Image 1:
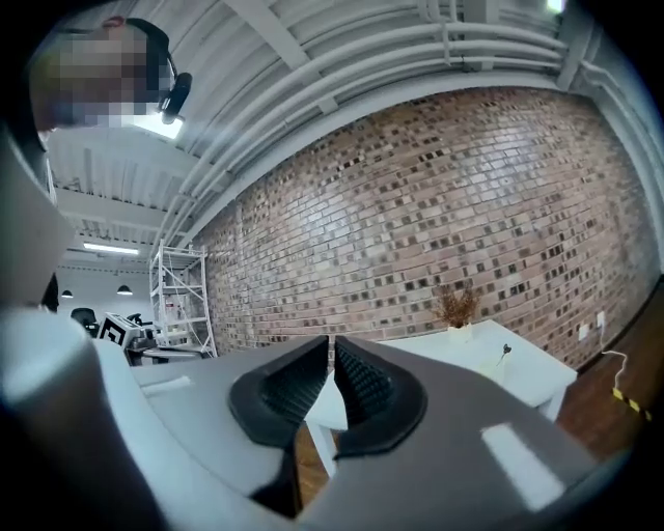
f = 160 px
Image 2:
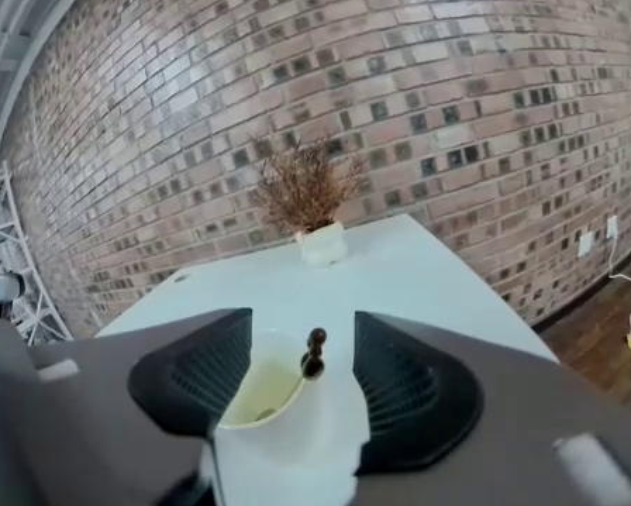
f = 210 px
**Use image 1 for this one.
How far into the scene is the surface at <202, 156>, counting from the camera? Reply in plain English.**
Depth: 107 cm.

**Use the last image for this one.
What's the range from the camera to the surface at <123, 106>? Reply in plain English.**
The depth is 48 cm.

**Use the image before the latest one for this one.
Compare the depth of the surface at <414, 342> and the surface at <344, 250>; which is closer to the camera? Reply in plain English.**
The closer one is the surface at <414, 342>.

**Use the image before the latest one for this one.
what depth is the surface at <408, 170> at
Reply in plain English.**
83 cm, roughly.

